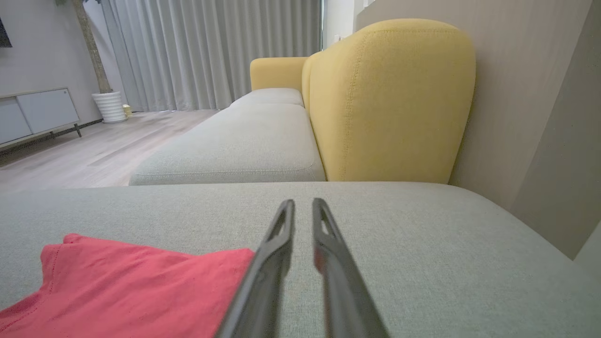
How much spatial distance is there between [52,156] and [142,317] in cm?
258.5

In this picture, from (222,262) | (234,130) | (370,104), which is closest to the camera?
(222,262)

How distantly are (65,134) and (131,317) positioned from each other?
3.504 m

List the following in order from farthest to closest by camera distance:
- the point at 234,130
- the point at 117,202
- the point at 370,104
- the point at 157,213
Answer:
the point at 234,130
the point at 370,104
the point at 117,202
the point at 157,213

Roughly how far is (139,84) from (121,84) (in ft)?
0.842

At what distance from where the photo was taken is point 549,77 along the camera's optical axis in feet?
1.206

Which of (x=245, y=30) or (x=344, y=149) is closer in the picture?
(x=344, y=149)

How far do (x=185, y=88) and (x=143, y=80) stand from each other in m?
0.633

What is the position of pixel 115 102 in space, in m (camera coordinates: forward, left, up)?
(2.897, 2.371, 1.103)

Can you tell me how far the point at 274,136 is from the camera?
798mm

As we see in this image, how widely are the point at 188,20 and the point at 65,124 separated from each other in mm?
2096

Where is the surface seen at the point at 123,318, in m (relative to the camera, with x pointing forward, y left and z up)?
(0.172, 0.136, -0.100)

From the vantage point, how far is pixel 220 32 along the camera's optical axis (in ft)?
10.586

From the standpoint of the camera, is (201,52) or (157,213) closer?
(157,213)

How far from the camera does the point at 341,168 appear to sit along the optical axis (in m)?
0.605

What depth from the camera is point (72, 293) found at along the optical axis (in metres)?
0.198

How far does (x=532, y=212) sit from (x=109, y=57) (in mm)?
4535

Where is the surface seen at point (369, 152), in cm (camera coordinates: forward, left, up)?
(55.4, -16.6, 8.5)

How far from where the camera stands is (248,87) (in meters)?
3.574

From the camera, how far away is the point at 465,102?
507 mm

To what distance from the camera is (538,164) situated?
40.9 cm

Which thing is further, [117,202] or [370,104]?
[370,104]

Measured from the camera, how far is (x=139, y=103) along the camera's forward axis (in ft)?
11.829
